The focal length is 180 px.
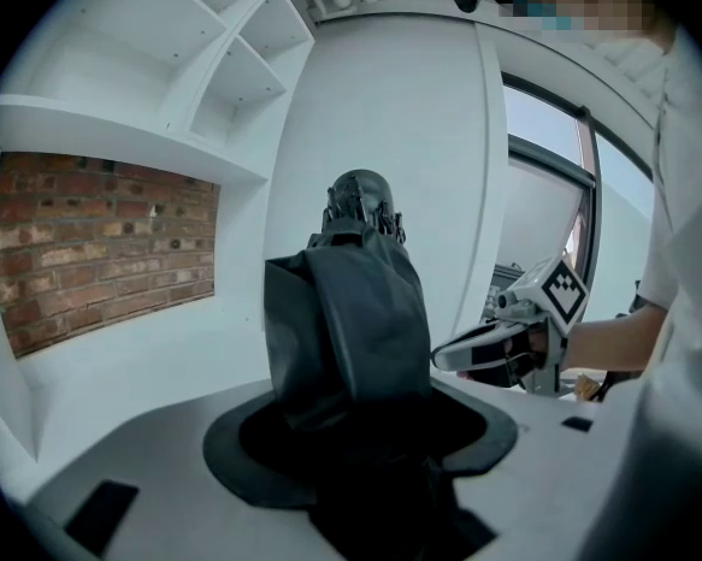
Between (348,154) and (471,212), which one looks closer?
(471,212)

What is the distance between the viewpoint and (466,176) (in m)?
0.642

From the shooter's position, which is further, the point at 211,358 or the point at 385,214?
the point at 211,358

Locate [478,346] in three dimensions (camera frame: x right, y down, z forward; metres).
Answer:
(0.135, 0.070, 0.160)

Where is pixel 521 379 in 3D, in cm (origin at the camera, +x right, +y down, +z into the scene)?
(22.3, 13.1, 16.2)

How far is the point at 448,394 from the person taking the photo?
0.070 metres

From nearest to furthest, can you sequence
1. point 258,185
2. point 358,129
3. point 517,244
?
point 258,185
point 358,129
point 517,244

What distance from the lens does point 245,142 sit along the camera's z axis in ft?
1.614

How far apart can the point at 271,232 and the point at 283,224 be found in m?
0.085

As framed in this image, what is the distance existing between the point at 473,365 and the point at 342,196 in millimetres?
205

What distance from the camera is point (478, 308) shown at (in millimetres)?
694

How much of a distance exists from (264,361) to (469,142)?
115.4 centimetres

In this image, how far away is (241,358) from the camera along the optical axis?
0.442 metres

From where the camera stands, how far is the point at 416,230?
0.733 m

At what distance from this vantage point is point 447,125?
0.621 metres

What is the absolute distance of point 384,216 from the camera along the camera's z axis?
105mm
